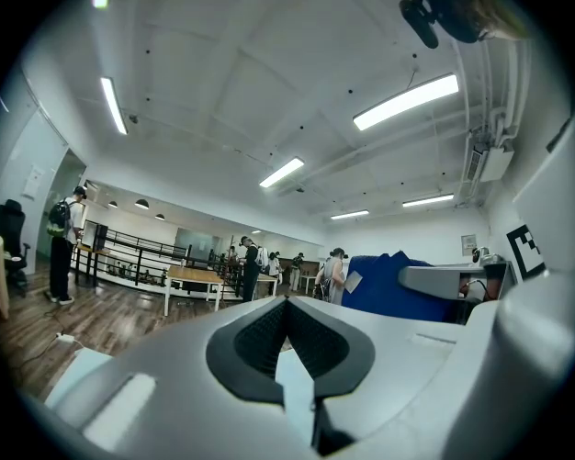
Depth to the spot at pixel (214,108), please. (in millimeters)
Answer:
roughly 1860 millimeters
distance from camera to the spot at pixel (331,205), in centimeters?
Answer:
roughly 462.7 centimeters
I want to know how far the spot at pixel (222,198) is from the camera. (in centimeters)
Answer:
roughly 343.0 centimeters
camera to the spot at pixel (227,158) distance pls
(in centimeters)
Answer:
roughly 313.0 centimeters
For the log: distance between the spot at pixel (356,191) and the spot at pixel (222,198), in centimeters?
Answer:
roughly 367.5 centimeters
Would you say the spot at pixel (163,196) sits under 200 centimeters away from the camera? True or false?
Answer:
false
